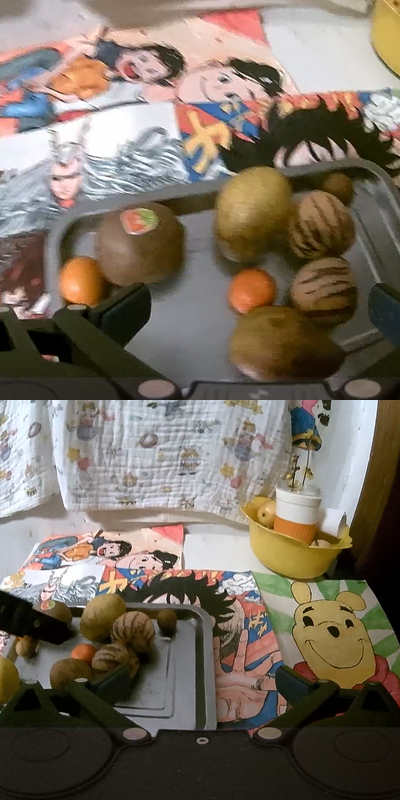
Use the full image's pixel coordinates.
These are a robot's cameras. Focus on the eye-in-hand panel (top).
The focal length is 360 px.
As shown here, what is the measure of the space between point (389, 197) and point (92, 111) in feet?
0.978

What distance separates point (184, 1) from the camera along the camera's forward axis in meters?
0.375

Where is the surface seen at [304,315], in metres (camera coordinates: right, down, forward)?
(0.065, 0.075, 0.210)

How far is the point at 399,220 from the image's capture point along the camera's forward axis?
277 mm

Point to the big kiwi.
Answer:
(140, 243)

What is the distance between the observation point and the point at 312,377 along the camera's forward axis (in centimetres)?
18.8

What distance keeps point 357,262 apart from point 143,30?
365mm

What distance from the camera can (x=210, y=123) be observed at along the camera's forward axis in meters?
0.329

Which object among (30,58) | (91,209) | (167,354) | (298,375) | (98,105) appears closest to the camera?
(298,375)

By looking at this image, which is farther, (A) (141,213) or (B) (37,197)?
(B) (37,197)

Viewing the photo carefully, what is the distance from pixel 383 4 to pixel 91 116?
35.0 centimetres

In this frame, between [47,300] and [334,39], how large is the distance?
1.501 feet

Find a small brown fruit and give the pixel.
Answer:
(337,186)

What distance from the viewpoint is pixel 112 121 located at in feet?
1.041

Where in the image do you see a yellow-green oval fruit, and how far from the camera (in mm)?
(252, 212), 239 mm

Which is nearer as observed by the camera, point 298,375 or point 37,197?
point 298,375

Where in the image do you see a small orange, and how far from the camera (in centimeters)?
(252, 290), 23.1 centimeters

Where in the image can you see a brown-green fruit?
[285,342]

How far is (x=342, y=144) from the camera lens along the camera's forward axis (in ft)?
1.079

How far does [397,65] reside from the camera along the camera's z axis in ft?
1.196

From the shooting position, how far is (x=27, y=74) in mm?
361

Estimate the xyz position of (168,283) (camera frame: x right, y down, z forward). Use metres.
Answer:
(-0.025, 0.063, 0.259)
